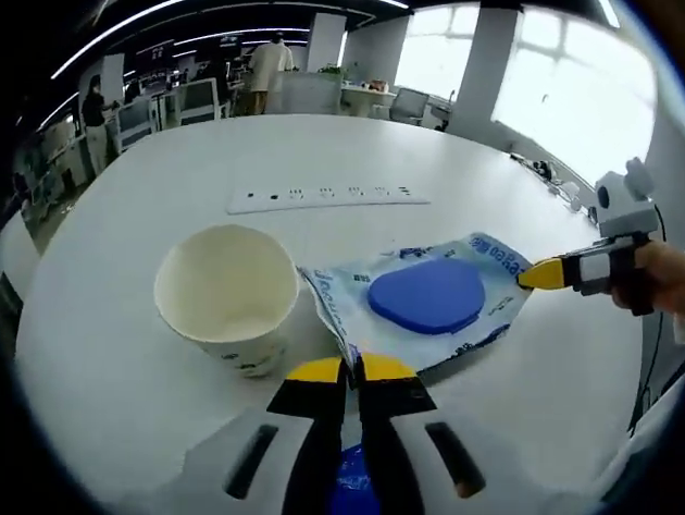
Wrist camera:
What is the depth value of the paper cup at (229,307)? Approx. 13.7 cm.
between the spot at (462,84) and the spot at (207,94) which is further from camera The spot at (462,84).
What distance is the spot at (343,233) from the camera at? Approx. 24.7 cm.
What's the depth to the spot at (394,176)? Approx. 37.4 cm.
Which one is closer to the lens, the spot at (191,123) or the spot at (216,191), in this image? The spot at (216,191).
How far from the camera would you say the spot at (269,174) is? Approx. 32.4 cm.
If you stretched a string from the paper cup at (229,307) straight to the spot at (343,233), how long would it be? Approx. 14.6 cm.
